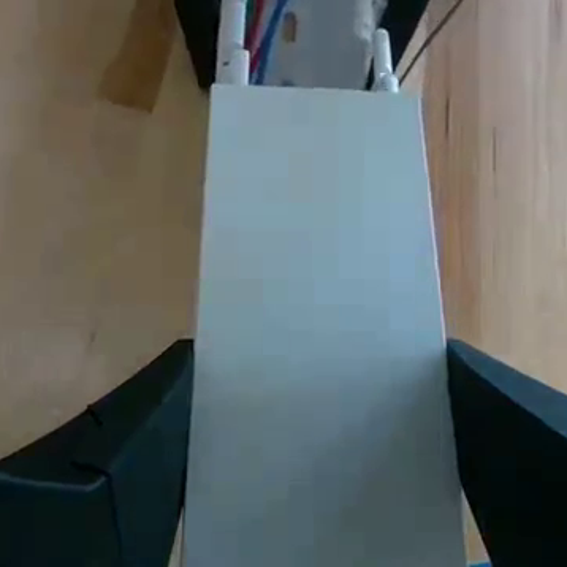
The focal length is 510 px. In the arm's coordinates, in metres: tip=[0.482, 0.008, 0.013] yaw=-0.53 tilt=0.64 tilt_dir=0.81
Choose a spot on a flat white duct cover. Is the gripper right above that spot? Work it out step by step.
Flat white duct cover: at (319, 301)
Where the gripper would land: (337, 368)
Gap right in the image ≈ -0.007 m
Gap up in the image ≈ 0.011 m
Image right, in the arm's axes = (cos(yaw), sin(yaw)) = (cos(-0.53), sin(-0.53)) = (0.863, -0.506)
Image up, in the arm's axes = (-sin(yaw), cos(yaw)) = (0.506, 0.863)
Move = gap right × image right + gap up × image up = -0.007 × (0.863, -0.506) + 0.011 × (0.506, 0.863) = (0.000, 0.013) m
New position = tip + move = (0.482, 0.008) + (0.000, 0.013) = (0.482, 0.021) m
Length of the move = √(0.000² + 0.013²) = 0.013 m
Lined up (within 0.02 m)? 0.013 < 0.02, so yes
